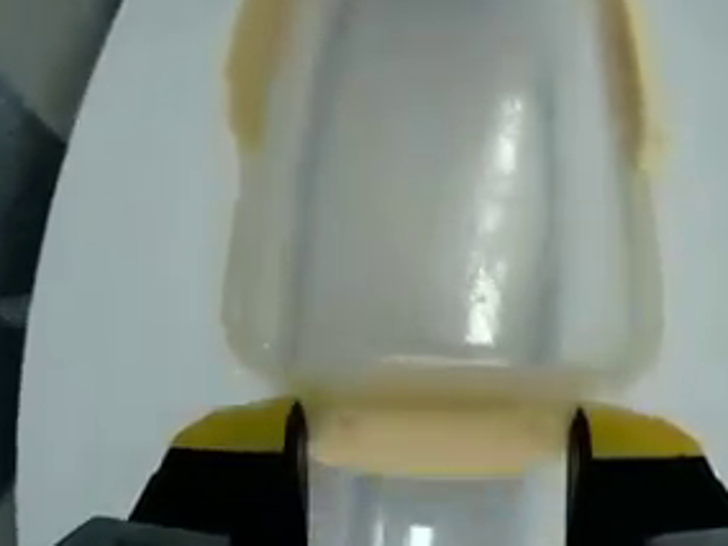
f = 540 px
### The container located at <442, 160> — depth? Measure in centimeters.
21.1

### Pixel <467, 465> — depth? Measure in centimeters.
12.1

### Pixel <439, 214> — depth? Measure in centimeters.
20.8

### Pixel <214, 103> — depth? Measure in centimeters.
24.8

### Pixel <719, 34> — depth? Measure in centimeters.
23.0

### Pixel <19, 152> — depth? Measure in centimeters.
25.6

